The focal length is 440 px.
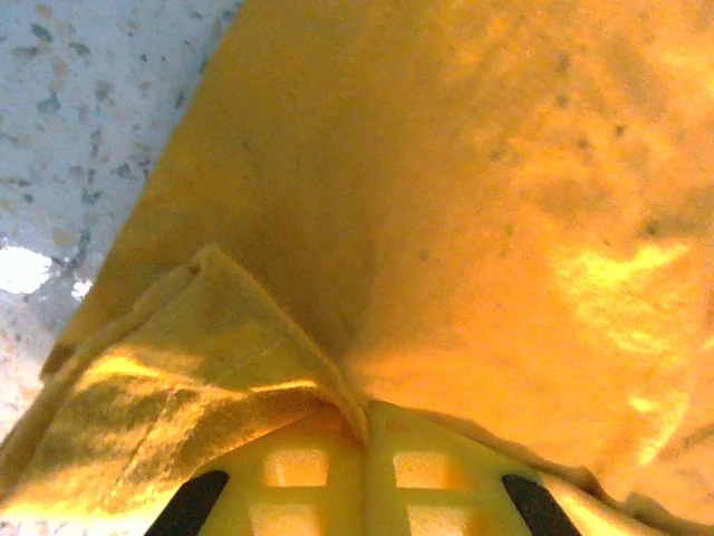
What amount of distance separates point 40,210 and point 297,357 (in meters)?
0.054

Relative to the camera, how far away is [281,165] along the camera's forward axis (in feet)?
0.263

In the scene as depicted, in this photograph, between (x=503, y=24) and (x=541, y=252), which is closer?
(x=503, y=24)

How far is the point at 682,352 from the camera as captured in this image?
13.5 centimetres

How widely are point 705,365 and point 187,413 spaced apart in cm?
15.9

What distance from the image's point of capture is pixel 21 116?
68 mm

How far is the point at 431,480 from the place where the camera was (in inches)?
2.87

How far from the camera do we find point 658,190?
10.6cm

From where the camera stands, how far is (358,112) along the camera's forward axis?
0.080 metres

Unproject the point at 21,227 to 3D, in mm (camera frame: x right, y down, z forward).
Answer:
(-58, -7, 74)

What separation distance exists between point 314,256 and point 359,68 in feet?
0.120

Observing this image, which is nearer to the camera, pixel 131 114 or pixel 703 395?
pixel 131 114

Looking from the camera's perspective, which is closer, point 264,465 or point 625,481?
point 264,465

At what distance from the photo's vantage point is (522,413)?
0.414ft

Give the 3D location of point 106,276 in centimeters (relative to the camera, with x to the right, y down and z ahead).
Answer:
(-4.7, 0.2, 8.1)

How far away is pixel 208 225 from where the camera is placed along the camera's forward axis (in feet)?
0.267

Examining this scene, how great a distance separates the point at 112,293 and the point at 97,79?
38 mm
